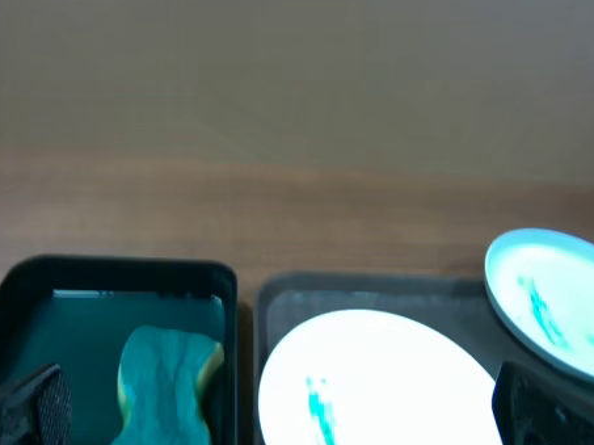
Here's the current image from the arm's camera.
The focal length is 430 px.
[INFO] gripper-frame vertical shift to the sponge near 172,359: 14 centimetres down
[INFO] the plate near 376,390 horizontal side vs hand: right
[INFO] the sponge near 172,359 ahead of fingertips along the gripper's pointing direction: 16 centimetres
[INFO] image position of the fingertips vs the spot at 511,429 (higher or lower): higher
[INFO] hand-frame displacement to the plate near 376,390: 7 centimetres to the right; 18 centimetres down; 17 centimetres forward
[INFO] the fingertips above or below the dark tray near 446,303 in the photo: below
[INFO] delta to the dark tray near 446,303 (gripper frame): 16 centimetres to the right; 17 centimetres down; 28 centimetres forward
